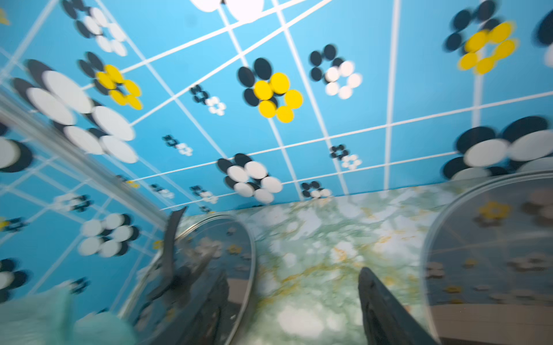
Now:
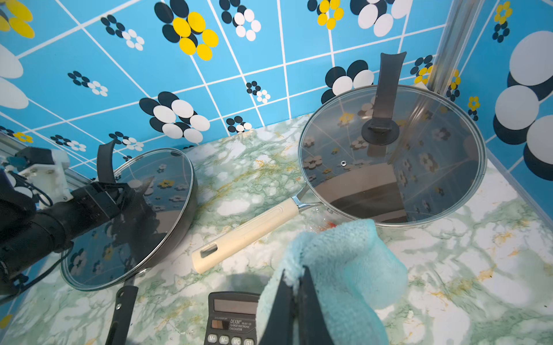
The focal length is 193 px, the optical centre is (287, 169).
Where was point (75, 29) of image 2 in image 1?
[169, 100]
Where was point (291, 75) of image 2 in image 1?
[396, 138]
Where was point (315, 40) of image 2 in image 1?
[448, 91]
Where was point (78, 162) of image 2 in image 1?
[165, 206]
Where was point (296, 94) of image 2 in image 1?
[401, 161]
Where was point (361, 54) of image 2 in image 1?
[539, 107]
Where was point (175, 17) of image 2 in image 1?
[257, 80]
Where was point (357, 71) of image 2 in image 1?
[523, 133]
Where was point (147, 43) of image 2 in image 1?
[227, 108]
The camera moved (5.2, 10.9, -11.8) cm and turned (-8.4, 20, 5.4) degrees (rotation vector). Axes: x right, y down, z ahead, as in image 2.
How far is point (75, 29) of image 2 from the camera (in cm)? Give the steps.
Same point in image 1: (169, 100)
Lens distortion: small, but non-square pixels can throw off triangulation
Estimated depth ~ 39.1 cm
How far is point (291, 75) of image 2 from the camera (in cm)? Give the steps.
Same point in image 1: (396, 138)
Lens distortion: small, but non-square pixels can throw off triangulation
Estimated depth ~ 50.3 cm
